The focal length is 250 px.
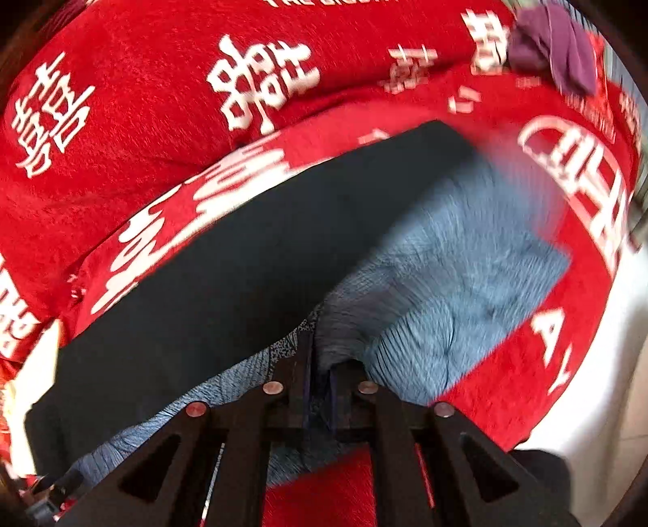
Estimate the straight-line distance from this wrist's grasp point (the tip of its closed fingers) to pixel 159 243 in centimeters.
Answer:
28.5

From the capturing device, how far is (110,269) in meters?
0.320

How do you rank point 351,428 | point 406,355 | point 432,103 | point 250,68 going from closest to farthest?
1. point 351,428
2. point 406,355
3. point 250,68
4. point 432,103

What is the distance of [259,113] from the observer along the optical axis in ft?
1.146

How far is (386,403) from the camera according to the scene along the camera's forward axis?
0.223 feet

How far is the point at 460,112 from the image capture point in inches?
12.51

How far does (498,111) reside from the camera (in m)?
0.294

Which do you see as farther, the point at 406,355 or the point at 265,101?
the point at 265,101

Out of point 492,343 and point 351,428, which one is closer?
point 351,428

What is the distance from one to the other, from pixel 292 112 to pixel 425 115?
0.230m

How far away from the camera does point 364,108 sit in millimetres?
375

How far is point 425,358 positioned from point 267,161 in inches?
12.55

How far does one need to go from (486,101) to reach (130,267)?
2.290 ft

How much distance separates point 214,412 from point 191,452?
21 mm

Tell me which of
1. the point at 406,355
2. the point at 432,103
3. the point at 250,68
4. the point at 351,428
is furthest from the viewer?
the point at 432,103

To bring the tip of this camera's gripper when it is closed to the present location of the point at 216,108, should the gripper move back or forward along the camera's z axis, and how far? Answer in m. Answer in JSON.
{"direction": "forward", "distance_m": 0.183}

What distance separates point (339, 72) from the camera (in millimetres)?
343

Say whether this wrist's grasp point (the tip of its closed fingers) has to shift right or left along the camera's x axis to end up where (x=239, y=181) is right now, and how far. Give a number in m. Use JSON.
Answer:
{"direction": "left", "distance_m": 0.109}

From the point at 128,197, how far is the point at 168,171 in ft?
0.288

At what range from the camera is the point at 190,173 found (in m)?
0.375

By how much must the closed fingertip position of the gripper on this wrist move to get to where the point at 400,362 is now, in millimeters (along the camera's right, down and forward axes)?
(39, 6, -17)

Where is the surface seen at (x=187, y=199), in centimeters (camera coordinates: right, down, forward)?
(-20.9, -12.0, 34.3)

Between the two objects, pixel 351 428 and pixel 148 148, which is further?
pixel 148 148

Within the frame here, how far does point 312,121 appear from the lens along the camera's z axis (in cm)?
37.9

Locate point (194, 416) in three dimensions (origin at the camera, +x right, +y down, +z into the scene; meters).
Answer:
(-0.038, 0.044, 0.061)

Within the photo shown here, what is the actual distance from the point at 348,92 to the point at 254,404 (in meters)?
0.502

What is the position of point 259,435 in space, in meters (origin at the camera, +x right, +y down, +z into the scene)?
(-0.016, 0.044, 0.056)
